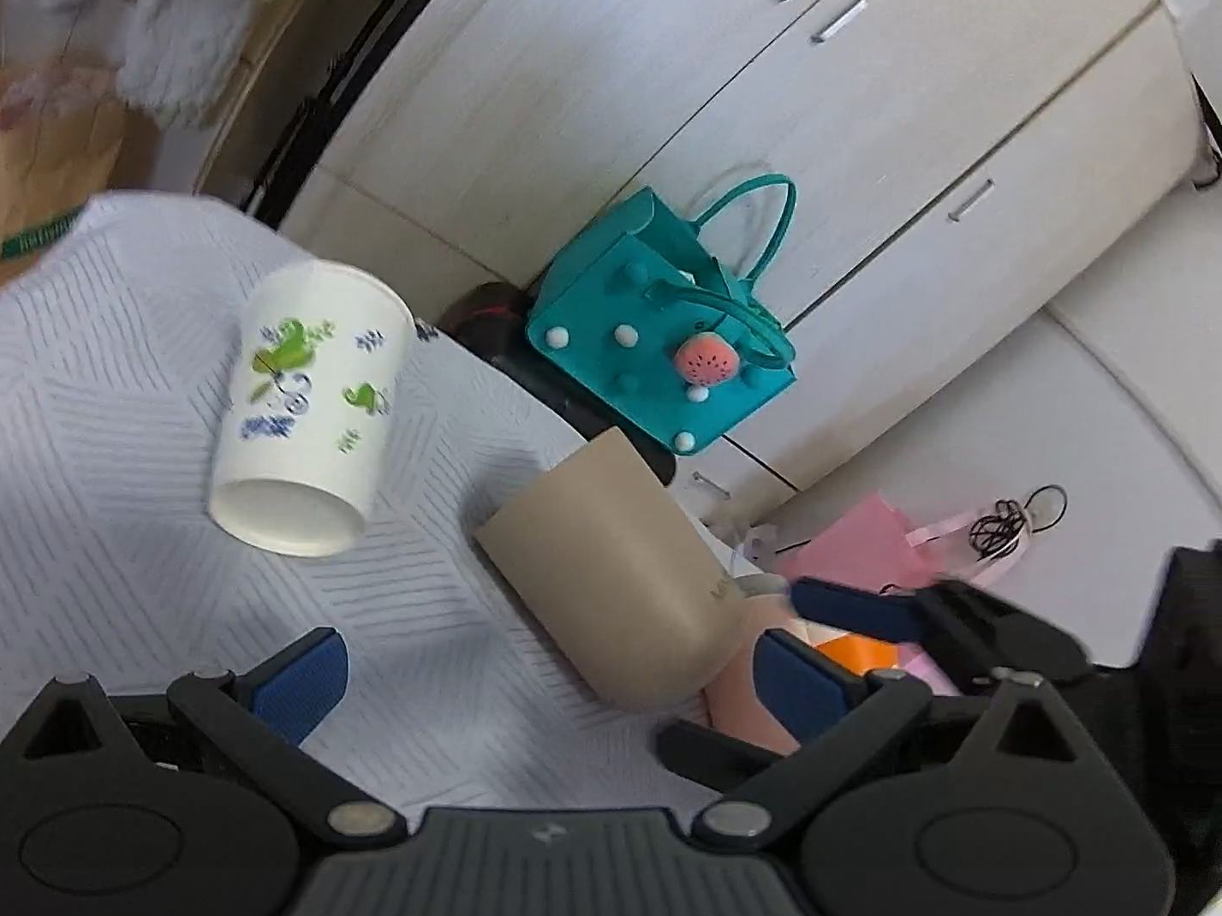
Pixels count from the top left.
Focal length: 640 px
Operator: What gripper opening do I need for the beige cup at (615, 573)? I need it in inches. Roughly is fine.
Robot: 3 in or so.
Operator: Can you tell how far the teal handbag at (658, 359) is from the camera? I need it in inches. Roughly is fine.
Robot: 29 in.
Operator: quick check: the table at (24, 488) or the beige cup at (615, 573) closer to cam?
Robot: The table is nearer the lens.
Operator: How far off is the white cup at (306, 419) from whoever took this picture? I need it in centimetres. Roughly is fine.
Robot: Approximately 18 cm.
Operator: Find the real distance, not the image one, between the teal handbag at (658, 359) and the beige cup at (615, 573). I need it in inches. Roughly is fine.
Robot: 21 in
